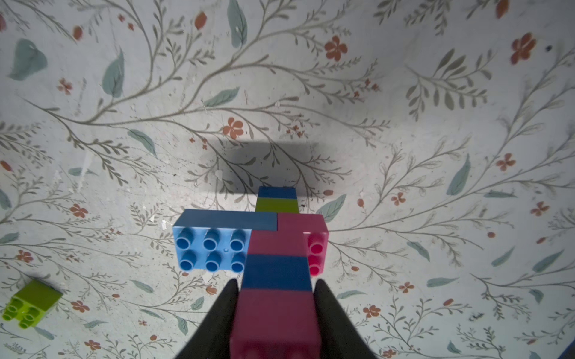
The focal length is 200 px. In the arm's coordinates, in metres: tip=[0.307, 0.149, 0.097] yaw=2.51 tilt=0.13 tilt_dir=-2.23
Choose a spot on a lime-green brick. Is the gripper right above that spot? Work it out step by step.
Lime-green brick: at (266, 205)
Where the gripper would land: (280, 201)
Gap right in the picture: about -0.011 m
Gap up in the picture: about 0.010 m
Picture right, in the arm's axes = (cos(yaw), sin(yaw)) = (cos(2.51), sin(2.51)) = (-0.807, 0.590)
Picture up, in the arm's axes = (-sin(yaw), cos(yaw)) = (-0.590, -0.807)
Move = gap right * picture right + gap up * picture up = -0.011 * (-0.807, 0.590) + 0.010 * (-0.590, -0.807) = (0.003, -0.015) m
Target = tip + move = (0.307, 0.149) + (0.003, -0.015) = (0.310, 0.134) m
Distance to move = sqrt(0.003^2 + (-0.015)^2) = 0.015 m
Lined up (within 0.02 m)? 0.015 < 0.02, so yes
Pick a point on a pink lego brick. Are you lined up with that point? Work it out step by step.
Pink lego brick: at (268, 242)
Where the gripper would land: (280, 201)
Gap right in the picture: about -0.007 m
Gap up in the picture: about 0.011 m (measured in the arm's xy plane; from this camera angle, the point appears below the landing spot)
Picture right, in the arm's axes = (cos(yaw), sin(yaw)) = (cos(2.51), sin(2.51)) = (-0.807, 0.590)
Picture up, in the arm's axes = (-sin(yaw), cos(yaw)) = (-0.590, -0.807)
Move = gap right * picture right + gap up * picture up = -0.007 * (-0.807, 0.590) + 0.011 * (-0.590, -0.807) = (-0.001, -0.013) m
Target = tip + move = (0.307, 0.149) + (-0.001, -0.013) = (0.306, 0.136) m
Distance to move = sqrt((-0.001)^2 + (-0.013)^2) = 0.013 m
Lined up (within 0.02 m)? 0.013 < 0.02, so yes
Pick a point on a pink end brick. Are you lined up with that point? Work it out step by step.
Pink end brick: at (304, 223)
Where the gripper would land: (280, 201)
Gap right in the picture: about 0.015 m
Gap up in the picture: about 0.011 m (measured in the arm's xy plane; from this camera angle, the point appears below the landing spot)
Picture right, in the arm's axes = (cos(yaw), sin(yaw)) = (cos(2.51), sin(2.51)) = (-0.807, 0.590)
Picture up, in the arm's axes = (-sin(yaw), cos(yaw)) = (-0.590, -0.807)
Move = gap right * picture right + gap up * picture up = 0.015 * (-0.807, 0.590) + 0.011 * (-0.590, -0.807) = (-0.019, 0.000) m
Target = tip + move = (0.307, 0.149) + (-0.019, 0.000) = (0.288, 0.149) m
Distance to move = sqrt((-0.019)^2 + 0.000^2) = 0.019 m
Lined up (within 0.02 m)? 0.019 < 0.02, so yes
